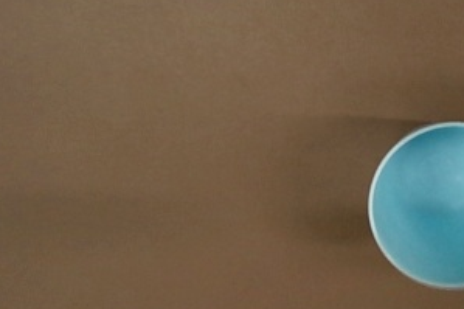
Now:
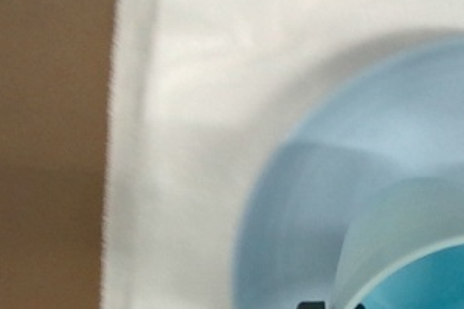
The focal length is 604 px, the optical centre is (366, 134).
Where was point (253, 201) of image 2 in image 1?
out of view
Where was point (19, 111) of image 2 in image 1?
out of view
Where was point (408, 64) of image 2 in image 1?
out of view
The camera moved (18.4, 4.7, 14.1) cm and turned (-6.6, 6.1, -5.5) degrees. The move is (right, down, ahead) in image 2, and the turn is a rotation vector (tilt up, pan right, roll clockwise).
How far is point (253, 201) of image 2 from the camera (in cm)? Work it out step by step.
Same point in image 1: out of view, so can't triangulate
Depth ≈ 23.6 cm
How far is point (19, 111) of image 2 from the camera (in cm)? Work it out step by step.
Same point in image 1: out of view, so can't triangulate
Depth ≈ 22.5 cm
